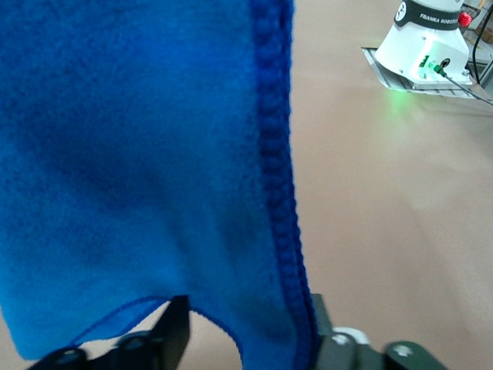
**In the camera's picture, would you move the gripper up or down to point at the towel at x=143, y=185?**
up

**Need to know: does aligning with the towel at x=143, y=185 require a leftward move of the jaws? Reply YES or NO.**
YES

